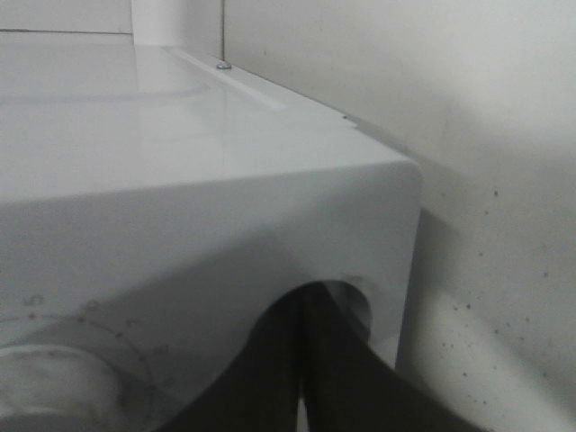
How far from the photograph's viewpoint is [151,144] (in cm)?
10.2

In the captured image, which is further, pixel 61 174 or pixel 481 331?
pixel 481 331

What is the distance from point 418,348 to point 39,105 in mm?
131

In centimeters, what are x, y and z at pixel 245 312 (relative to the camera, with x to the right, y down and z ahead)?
(-0.9, 2.4, 9.7)

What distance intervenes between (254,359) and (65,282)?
0.04 m

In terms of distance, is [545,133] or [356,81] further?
[356,81]

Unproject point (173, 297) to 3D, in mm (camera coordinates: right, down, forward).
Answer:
(-22, 19, 88)

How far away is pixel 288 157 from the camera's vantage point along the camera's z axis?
102 millimetres

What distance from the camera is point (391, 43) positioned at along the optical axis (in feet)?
0.46

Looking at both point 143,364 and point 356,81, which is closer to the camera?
point 143,364

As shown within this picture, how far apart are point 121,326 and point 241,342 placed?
26mm

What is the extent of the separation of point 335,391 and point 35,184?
6.1cm

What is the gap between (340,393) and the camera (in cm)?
7.0

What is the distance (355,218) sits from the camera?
0.10m

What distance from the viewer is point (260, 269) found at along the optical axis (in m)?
0.10

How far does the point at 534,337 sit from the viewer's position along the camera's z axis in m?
0.10

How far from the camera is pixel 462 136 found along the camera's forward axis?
4.44 inches
